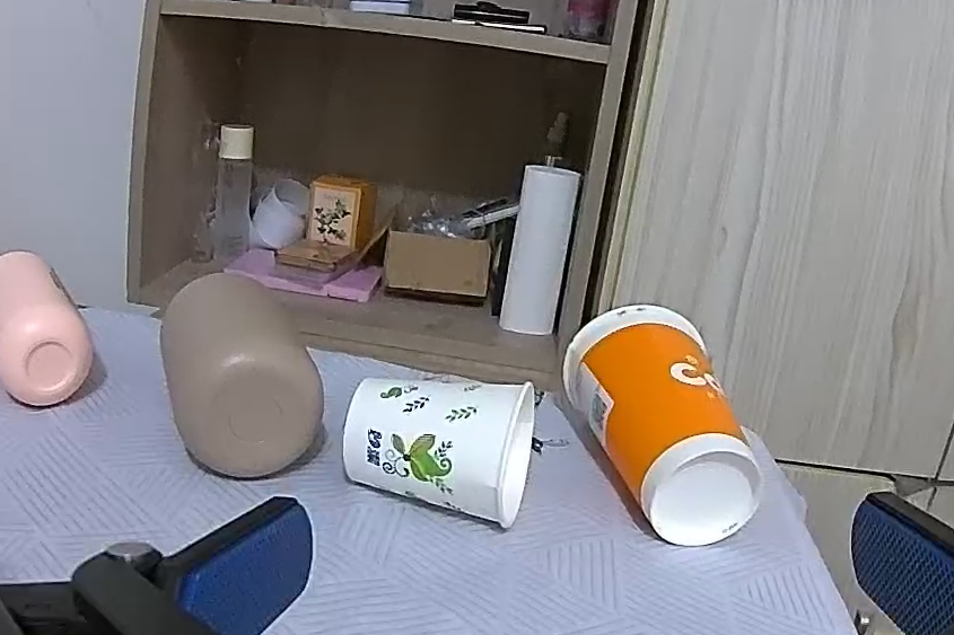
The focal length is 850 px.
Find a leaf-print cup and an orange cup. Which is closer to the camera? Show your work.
Leaf-print cup: pixel (454, 444), depth ~ 37.1 cm
Orange cup: pixel (648, 394), depth ~ 43.9 cm
Comparison: 37.1 < 43.9
Closer: leaf-print cup
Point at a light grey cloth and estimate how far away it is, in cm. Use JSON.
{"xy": [567, 623], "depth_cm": 33.5}
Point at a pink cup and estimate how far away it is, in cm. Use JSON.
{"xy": [34, 332], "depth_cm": 38.0}
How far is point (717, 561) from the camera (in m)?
0.399
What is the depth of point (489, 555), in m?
0.373
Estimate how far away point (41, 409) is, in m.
0.396
